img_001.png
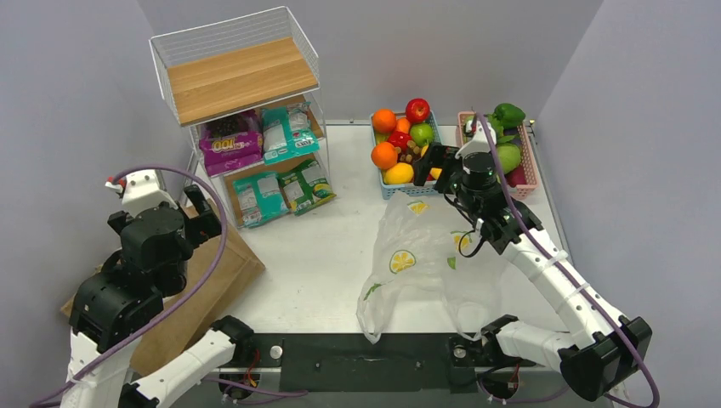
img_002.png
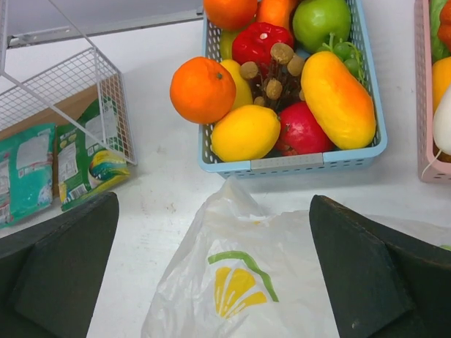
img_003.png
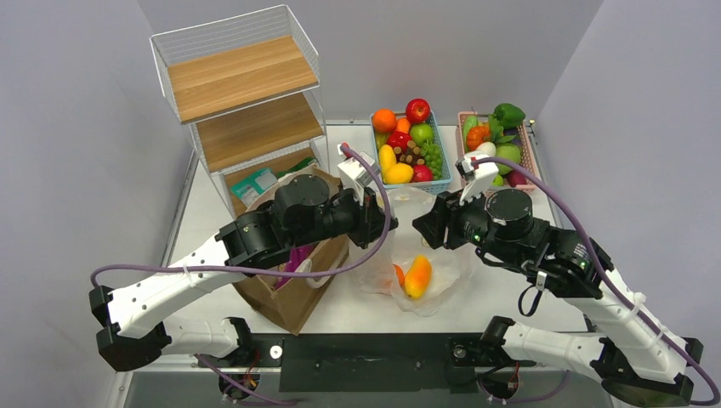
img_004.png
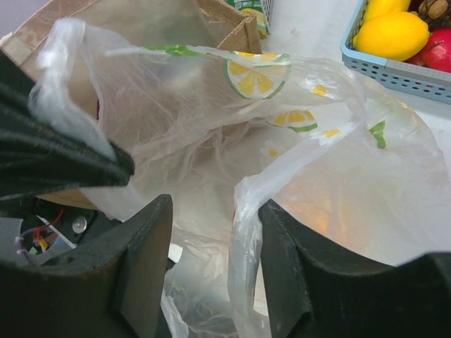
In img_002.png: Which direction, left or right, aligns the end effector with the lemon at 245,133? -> Right
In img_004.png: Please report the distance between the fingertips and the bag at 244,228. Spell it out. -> Two centimetres
